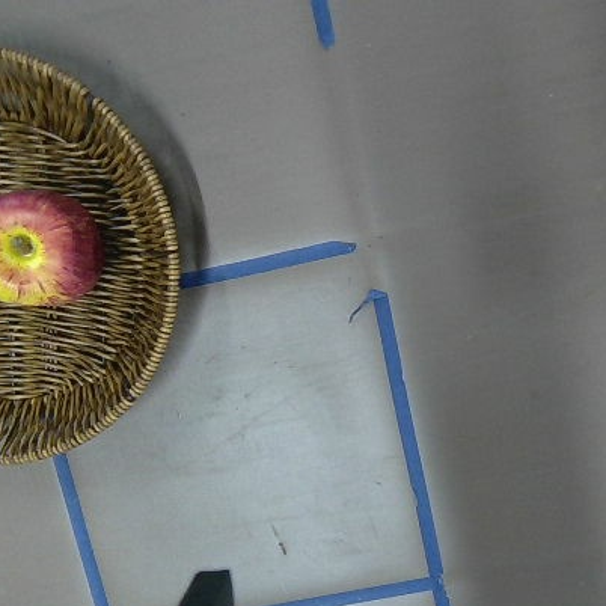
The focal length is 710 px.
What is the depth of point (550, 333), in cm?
44.7
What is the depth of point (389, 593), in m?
0.48
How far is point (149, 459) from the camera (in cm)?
47.1
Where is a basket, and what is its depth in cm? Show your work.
Position in the image: (11, 383)
Opposite edges: (33, 59), (33, 460)
Size in pixels = 460 − 59 = 401 px
Physical size ≈ 23.4 cm
Distance from the camera = focal length × physical size ÷ size in pixels = 710 × 23.4 ÷ 401 = 41.4 cm
